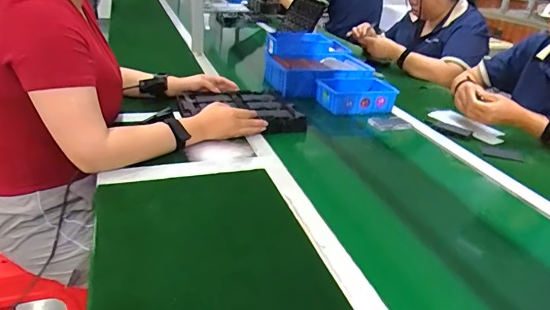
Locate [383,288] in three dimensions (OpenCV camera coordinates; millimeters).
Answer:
(285, 351, 1128)

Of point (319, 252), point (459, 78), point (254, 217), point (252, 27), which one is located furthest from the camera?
point (252, 27)

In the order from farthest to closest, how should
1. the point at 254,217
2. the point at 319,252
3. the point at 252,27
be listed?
the point at 252,27
the point at 254,217
the point at 319,252

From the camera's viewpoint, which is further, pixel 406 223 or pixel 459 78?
pixel 459 78

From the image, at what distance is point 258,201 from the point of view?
0.710 m

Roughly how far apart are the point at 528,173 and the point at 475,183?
486 millimetres

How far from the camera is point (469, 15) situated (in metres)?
1.582

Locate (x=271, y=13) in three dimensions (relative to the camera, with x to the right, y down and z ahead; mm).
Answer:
(-23, -844, 2554)

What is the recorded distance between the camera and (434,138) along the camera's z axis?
1.057 metres

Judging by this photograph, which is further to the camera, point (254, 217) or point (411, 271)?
point (411, 271)

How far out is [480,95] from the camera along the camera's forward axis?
3.608ft

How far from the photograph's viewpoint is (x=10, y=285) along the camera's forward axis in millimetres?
915

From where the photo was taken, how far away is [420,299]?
44.42 inches

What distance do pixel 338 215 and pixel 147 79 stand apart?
60.5 cm

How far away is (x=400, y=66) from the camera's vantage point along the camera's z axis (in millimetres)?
1614

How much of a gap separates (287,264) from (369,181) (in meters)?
0.663

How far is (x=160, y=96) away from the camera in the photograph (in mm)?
1111

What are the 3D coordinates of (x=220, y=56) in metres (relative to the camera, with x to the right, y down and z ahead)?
(-0.345, -0.621, 2.691)

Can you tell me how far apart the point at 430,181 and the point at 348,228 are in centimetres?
40.5

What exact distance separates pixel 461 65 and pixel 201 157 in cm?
109.7

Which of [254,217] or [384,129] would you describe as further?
[384,129]

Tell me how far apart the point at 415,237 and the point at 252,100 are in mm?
596

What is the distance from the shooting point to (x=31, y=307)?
137.1cm
